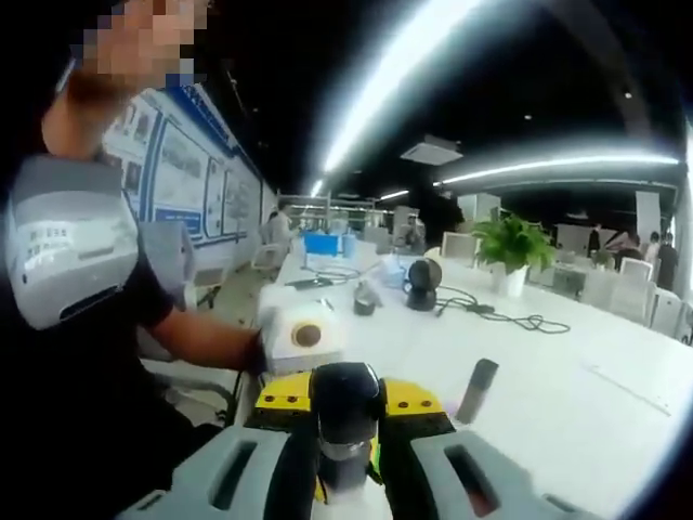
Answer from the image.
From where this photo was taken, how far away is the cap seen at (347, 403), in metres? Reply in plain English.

The distance from the camera to the cap seen at (347, 403) is 0.09 metres.

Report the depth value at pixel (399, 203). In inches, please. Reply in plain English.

From the lens, pixel (399, 203) is about 212 inches away.

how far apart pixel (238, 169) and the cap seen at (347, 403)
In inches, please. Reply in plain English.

The vector from pixel (238, 169) to the cap seen at (347, 403) has a length of 168 inches.

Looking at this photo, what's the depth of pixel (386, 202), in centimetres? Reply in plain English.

The depth of pixel (386, 202) is 550 centimetres.

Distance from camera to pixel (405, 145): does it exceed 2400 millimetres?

Yes

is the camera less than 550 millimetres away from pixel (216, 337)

Yes

